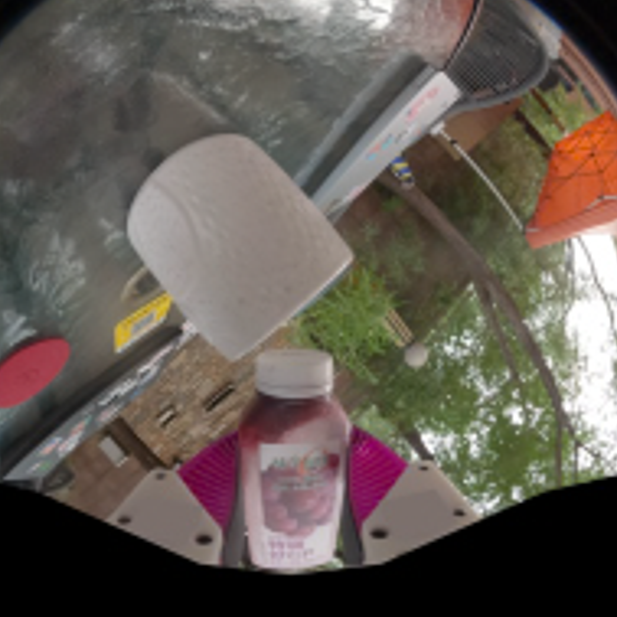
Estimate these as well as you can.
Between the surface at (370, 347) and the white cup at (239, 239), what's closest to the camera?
the white cup at (239, 239)
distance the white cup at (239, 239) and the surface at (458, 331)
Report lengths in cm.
about 329 cm
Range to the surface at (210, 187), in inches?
about 5 in
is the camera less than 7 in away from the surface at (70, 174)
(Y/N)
Y
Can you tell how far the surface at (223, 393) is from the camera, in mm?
about 3025 mm
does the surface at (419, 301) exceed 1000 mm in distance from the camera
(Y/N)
Y
